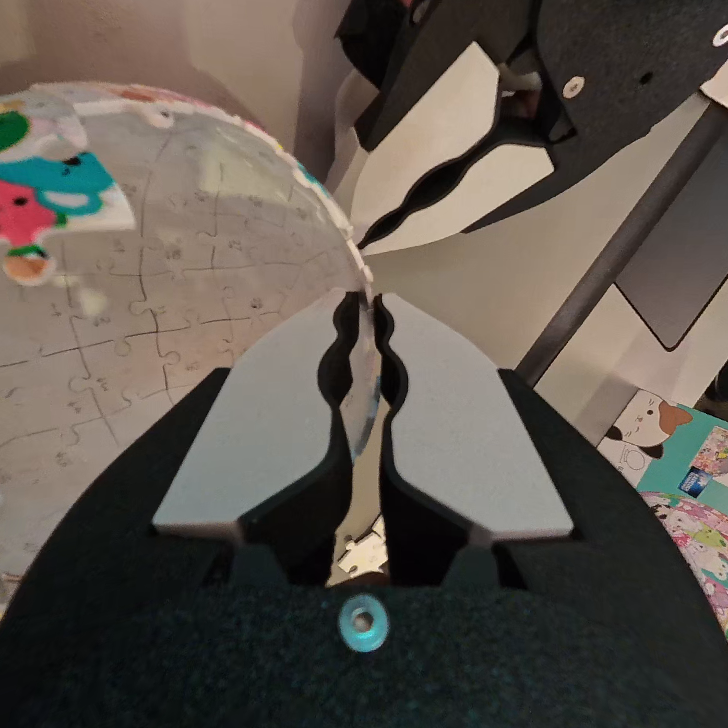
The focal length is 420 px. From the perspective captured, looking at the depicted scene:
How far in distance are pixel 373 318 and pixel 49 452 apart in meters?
0.096

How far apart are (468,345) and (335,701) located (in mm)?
73

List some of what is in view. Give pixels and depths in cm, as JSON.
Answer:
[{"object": "half-built puzzle ball", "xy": [95, 318], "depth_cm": 12.6}]

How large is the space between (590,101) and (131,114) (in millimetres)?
125

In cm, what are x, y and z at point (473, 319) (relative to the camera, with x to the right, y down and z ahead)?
(6.4, -2.7, 24.2)

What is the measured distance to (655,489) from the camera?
274 millimetres

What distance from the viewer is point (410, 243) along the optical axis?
0.543 feet

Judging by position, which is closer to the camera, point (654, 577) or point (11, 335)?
point (654, 577)

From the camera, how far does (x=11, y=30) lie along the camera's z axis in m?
0.135

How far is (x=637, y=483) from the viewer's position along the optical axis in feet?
0.930

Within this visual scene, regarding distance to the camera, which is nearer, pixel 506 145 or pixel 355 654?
pixel 355 654

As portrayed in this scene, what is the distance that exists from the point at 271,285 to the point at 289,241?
0.089 ft

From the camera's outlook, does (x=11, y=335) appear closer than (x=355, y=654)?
No

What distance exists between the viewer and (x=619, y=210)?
25.3cm

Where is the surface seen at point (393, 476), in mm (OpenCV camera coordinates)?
(5, 18, 73)

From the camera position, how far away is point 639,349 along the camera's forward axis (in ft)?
0.986

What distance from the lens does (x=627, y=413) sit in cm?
31.1

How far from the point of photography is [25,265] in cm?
5.9
